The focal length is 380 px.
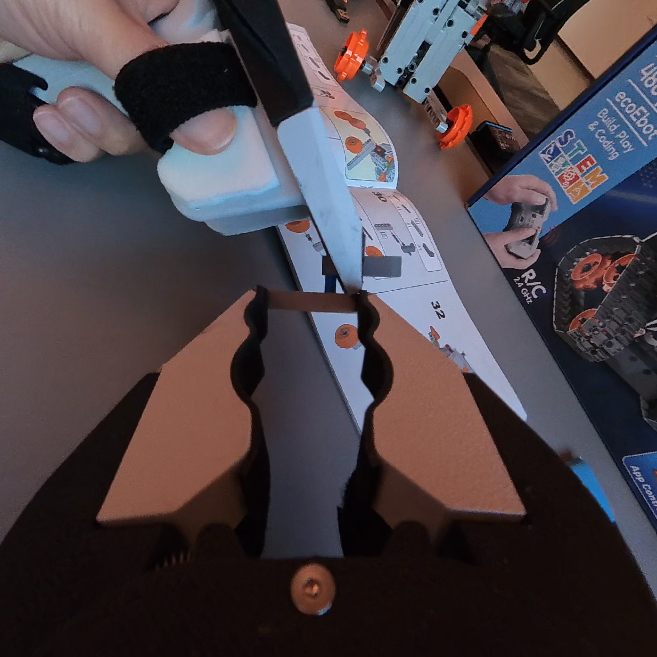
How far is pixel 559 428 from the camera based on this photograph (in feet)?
0.839

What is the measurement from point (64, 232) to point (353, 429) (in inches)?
5.78

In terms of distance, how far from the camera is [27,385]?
0.121 metres

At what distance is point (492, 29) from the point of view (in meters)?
2.433

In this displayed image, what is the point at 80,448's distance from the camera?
0.240 ft

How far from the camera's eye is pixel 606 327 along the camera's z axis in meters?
0.261

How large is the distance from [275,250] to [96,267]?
84 mm

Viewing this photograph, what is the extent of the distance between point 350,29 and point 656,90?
29.1 centimetres

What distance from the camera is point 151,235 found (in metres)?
0.167

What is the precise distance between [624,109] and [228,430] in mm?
302

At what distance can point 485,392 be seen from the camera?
0.089 m

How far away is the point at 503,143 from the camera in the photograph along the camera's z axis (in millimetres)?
429

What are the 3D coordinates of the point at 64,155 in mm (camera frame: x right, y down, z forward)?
(-107, -70, 150)

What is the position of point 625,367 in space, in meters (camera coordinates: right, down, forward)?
(0.194, 0.026, 0.255)

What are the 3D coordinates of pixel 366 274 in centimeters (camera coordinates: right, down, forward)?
(1.5, -2.1, 15.0)

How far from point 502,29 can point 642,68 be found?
9.531 ft

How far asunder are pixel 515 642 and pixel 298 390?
0.130m

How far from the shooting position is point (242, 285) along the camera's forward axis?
18.0 centimetres
